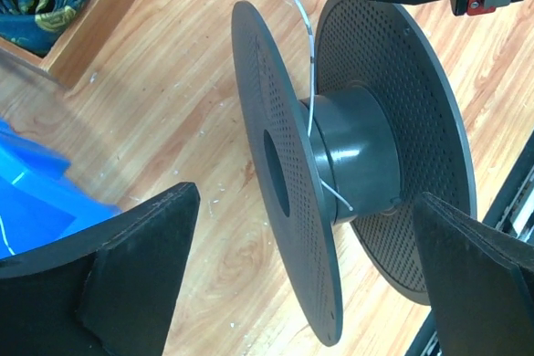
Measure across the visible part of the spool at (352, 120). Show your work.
True size ≈ 19.3 cm
Edge pixels: (323, 9), (397, 290)
Size in pixels = √((397 - 323)² + (290 - 9)²) = 291 px
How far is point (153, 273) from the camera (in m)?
0.11
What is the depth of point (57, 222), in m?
0.30
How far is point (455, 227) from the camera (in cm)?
10.5
